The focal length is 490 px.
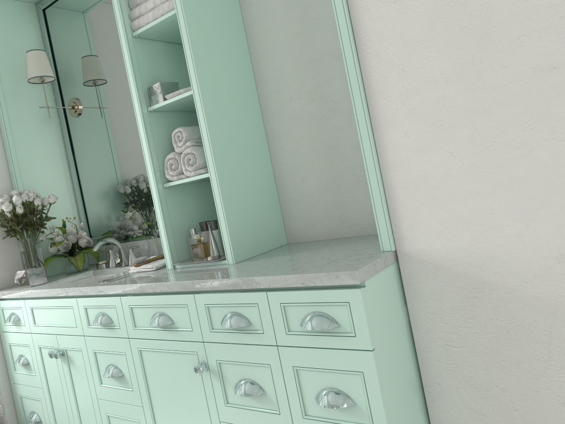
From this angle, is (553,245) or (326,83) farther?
(326,83)

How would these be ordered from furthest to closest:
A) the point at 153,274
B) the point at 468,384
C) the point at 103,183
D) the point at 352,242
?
the point at 103,183
the point at 153,274
the point at 352,242
the point at 468,384

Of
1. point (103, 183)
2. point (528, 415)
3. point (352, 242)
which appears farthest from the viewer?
point (103, 183)

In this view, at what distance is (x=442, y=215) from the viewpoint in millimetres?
1732

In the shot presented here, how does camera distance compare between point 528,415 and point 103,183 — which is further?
point 103,183

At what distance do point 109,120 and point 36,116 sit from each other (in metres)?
0.66

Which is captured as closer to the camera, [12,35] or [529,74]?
[529,74]

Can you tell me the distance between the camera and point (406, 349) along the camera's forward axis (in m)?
1.82

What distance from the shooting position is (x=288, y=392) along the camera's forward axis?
1.86 m

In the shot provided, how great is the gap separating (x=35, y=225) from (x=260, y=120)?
1.78 m

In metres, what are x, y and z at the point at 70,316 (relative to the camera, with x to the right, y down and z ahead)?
(-1.18, 0.70, 2.73)

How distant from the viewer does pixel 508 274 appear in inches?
64.0

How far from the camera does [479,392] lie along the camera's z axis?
1736 millimetres

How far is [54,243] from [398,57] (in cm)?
272

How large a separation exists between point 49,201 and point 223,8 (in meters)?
1.79

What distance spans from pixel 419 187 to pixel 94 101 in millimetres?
2632

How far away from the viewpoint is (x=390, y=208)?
1843 millimetres

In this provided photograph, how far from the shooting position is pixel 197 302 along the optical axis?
209 cm

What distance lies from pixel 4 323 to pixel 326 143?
2465mm

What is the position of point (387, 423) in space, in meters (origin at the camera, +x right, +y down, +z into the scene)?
(0.35, 0.77, 1.63)

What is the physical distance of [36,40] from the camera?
12.3ft

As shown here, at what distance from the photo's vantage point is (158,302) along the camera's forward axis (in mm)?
2249

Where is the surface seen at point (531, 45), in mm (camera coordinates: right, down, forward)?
(765, -448, 1501)
